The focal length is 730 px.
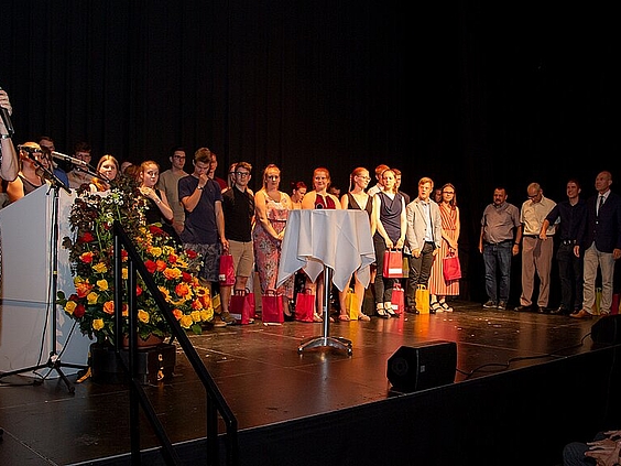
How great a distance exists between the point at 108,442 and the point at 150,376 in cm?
116

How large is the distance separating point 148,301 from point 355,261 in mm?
1647

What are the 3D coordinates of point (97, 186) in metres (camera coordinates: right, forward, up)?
(-1.29, 4.41, 0.28)

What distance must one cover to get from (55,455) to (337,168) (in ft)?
26.2

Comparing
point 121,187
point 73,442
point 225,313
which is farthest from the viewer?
point 225,313

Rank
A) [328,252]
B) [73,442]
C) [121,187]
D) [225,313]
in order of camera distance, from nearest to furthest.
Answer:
[73,442], [121,187], [328,252], [225,313]

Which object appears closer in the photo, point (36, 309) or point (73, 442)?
point (73, 442)

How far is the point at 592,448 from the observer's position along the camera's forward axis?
342 cm

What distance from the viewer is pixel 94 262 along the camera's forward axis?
13.6 feet

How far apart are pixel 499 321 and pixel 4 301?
16.6 feet

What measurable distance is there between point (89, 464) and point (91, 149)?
18.2 feet

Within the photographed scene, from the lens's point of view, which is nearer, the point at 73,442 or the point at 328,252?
the point at 73,442

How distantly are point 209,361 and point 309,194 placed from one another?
2.77 metres

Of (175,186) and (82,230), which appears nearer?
(82,230)

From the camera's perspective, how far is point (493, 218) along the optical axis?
9.08 metres

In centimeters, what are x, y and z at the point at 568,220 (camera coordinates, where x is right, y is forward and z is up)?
(300, 840, 14)

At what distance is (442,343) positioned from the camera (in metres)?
4.10

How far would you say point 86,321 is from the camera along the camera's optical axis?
411cm

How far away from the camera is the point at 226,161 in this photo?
903cm

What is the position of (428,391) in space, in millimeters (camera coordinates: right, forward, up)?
(642, 3932, -860)

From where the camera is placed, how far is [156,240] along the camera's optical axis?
173 inches

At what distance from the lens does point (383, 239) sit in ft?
24.8

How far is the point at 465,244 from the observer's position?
10733mm
